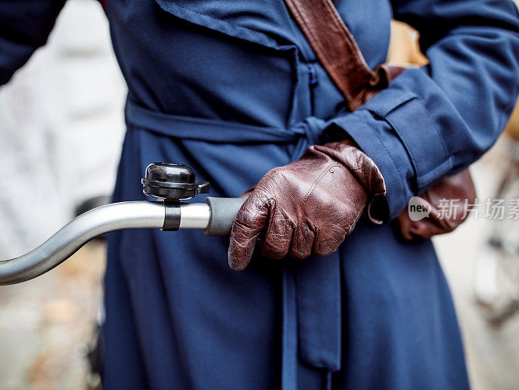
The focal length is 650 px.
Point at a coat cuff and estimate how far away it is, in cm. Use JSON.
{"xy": [397, 146], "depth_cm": 62.4}
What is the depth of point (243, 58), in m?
0.644
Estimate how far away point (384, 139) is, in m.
0.622
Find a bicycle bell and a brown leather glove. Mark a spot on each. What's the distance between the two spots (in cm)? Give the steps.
Bicycle bell: pixel (172, 182), depth ~ 54.4 cm
Brown leather glove: pixel (306, 204), depth ~ 58.7 cm
Offset in the image plane ~ 11.6 cm
Depth offset = 58.7 - 54.4 = 4.3 cm
Total distance = sqrt(offset in the image plane**2 + depth offset**2) = sqrt(11.6**2 + 4.3**2) = 12.4 cm
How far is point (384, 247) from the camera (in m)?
0.689
